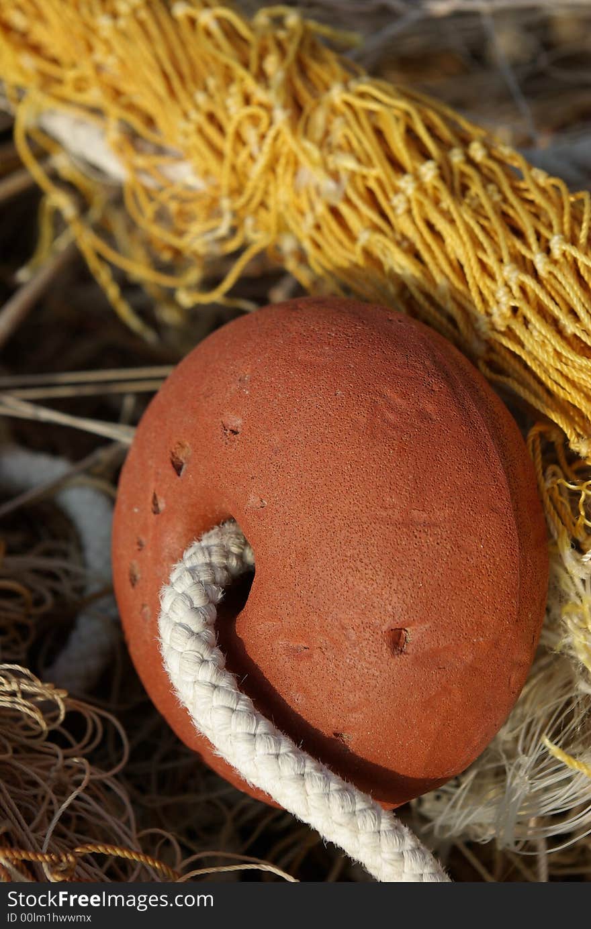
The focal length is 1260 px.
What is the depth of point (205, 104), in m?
0.33
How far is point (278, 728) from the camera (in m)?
0.26
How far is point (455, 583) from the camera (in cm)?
24.7
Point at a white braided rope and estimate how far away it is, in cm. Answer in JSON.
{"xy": [256, 730], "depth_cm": 24.8}
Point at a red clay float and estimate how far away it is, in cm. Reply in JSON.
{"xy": [344, 536], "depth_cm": 24.6}
